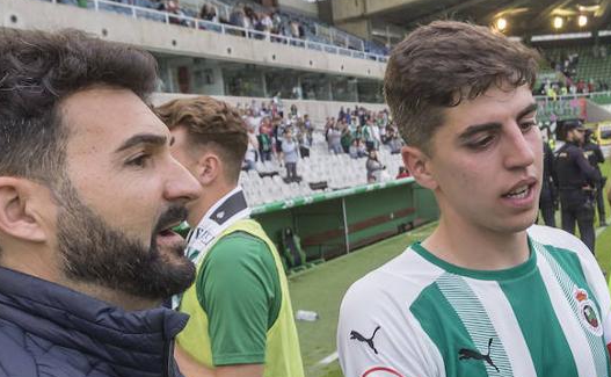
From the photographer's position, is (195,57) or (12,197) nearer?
(12,197)

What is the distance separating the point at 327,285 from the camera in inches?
446

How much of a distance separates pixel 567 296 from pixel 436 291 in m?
0.45

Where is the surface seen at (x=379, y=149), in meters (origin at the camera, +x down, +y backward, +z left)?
(-1.33, -23.82, -2.65)

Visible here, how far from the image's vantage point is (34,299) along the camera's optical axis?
4.88ft

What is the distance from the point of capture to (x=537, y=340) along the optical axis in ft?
5.73

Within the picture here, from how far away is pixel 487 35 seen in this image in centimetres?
201

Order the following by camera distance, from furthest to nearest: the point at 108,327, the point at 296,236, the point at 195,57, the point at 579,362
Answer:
the point at 195,57 > the point at 296,236 > the point at 579,362 > the point at 108,327

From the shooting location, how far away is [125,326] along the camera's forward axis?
1476 mm

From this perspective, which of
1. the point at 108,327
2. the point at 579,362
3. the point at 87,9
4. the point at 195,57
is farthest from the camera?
the point at 195,57

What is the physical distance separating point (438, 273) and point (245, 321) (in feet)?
3.74

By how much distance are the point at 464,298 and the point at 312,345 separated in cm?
653

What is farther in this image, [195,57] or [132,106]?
[195,57]

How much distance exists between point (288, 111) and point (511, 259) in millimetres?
25087

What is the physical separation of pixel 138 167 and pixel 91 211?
0.16 m

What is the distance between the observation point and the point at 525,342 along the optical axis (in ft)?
5.69

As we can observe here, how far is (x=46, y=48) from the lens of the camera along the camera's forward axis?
1763mm

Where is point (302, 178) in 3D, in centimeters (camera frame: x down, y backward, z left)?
(-22, -1728, -2)

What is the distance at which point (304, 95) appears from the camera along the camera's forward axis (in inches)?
1354

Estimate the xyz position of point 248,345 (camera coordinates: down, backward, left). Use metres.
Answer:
(0.62, -2.74, 0.21)

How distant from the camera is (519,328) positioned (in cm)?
175

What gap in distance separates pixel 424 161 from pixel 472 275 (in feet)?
1.32

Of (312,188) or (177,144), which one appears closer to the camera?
(177,144)
